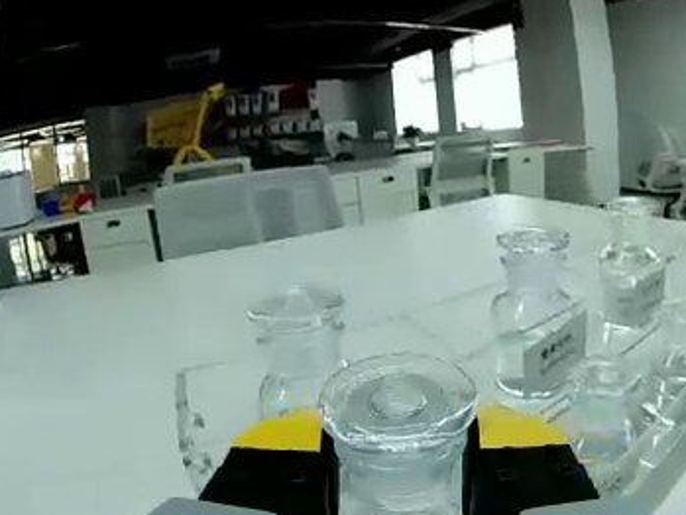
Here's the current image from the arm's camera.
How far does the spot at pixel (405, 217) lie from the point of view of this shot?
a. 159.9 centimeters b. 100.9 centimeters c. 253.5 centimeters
b.
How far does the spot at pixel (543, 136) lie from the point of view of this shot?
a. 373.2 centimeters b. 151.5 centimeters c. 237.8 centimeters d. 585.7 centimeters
a.
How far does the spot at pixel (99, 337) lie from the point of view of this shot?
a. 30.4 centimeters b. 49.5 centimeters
b.
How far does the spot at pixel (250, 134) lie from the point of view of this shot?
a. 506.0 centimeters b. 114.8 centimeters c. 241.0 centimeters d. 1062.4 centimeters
a.
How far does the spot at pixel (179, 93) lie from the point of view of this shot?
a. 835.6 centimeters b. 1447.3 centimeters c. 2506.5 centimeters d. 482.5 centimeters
d.
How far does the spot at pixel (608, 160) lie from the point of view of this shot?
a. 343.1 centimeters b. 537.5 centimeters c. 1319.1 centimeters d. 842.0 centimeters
a.
